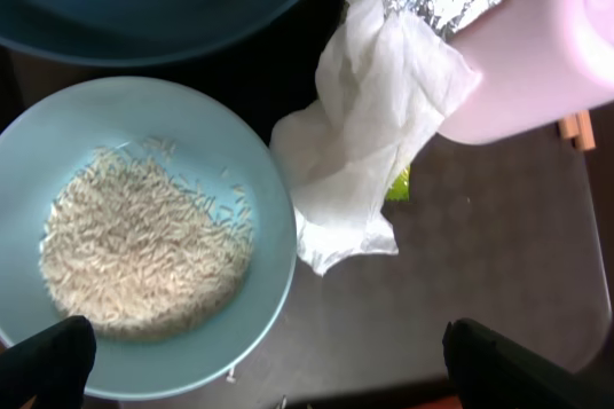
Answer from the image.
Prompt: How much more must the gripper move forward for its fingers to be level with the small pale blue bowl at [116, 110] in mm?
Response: About 71 millimetres

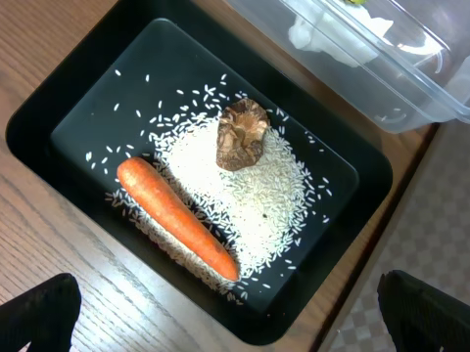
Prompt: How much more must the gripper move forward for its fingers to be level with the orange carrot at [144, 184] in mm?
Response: About 155 millimetres

